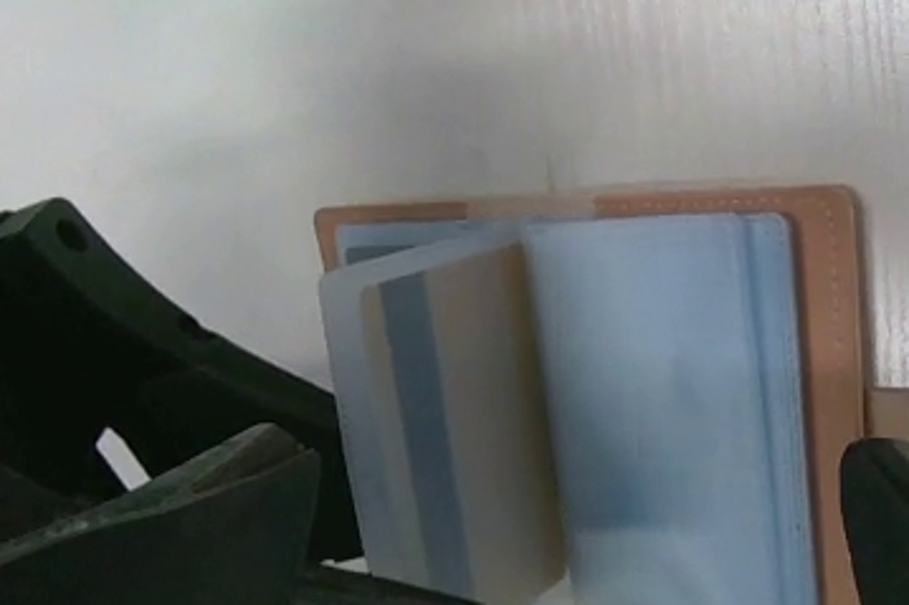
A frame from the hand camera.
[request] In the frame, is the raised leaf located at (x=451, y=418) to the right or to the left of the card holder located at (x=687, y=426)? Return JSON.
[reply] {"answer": "left"}
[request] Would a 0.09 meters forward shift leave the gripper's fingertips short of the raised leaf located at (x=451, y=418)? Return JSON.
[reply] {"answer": false}
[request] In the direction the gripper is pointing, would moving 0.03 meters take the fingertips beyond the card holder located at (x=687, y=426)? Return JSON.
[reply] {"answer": false}
